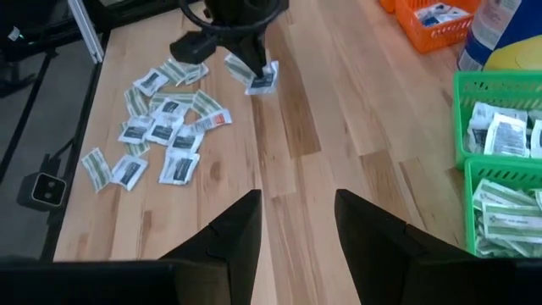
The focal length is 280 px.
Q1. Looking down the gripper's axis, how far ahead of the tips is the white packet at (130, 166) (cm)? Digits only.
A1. 30.0

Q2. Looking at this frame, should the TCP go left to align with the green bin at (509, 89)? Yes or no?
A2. No.

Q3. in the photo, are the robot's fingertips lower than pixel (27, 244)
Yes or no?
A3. No.

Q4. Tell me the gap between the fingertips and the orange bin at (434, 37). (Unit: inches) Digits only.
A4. 15.5

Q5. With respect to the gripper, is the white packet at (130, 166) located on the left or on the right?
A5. left

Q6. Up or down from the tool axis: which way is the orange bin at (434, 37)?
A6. up

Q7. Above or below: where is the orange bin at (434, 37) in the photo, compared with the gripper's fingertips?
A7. Above.

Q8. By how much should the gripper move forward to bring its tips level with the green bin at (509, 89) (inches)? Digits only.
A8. 9.0

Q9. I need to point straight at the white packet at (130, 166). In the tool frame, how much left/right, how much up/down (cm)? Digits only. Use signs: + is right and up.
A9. (-24.1, -11.7)

